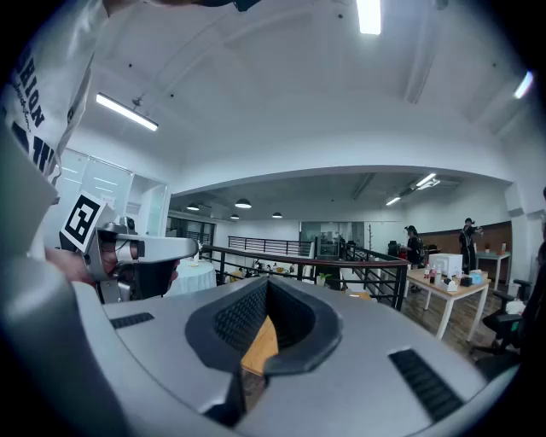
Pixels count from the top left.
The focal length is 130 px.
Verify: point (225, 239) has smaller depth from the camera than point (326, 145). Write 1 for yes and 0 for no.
0
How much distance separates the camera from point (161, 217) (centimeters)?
272
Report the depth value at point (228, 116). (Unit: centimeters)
222
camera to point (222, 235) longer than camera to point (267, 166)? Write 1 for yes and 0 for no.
1
